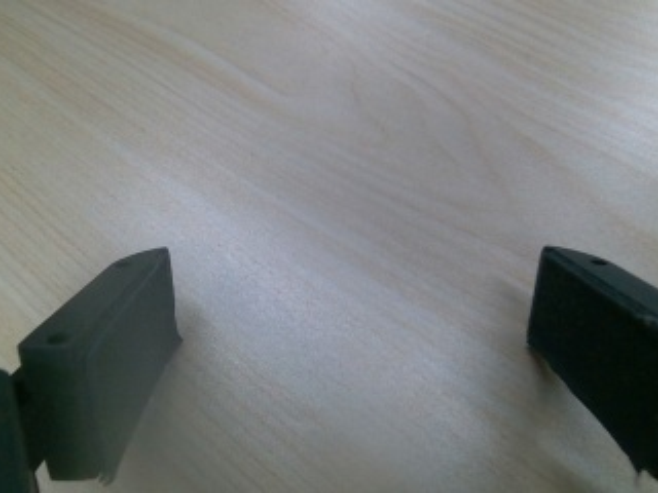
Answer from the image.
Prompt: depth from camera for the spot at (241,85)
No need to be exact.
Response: Roughly 14 centimeters

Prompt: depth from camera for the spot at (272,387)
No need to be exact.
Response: Roughly 10 centimeters

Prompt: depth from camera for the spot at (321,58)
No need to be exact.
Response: Roughly 14 centimeters

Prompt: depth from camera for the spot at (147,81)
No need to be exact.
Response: Roughly 14 centimeters

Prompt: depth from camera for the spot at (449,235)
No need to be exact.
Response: Roughly 11 centimeters

